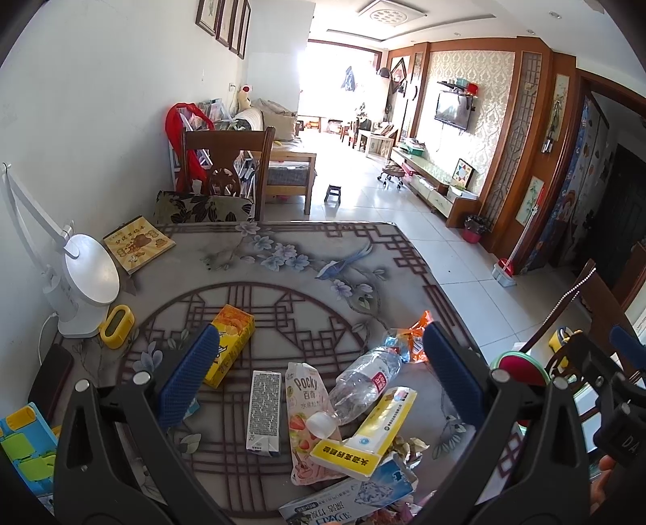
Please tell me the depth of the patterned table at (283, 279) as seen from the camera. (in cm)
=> 50.9
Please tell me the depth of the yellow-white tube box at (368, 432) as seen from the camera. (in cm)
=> 21.6
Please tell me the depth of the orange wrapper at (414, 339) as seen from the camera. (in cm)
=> 35.4
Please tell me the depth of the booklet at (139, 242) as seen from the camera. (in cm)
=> 52.6
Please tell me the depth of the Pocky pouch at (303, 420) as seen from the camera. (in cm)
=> 23.5
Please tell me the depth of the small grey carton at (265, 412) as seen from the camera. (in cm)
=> 24.6
